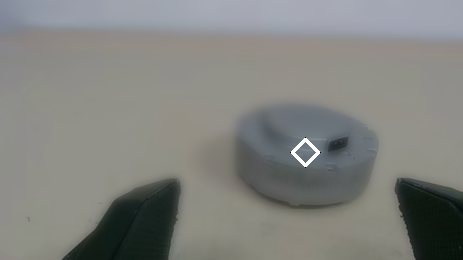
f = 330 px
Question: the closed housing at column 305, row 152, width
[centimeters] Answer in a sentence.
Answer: Measured across, the closed housing at column 305, row 152 comes to 8.1 centimeters.

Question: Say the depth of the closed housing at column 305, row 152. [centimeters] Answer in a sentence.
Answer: The camera depth at the closed housing at column 305, row 152 is 17.8 centimeters.

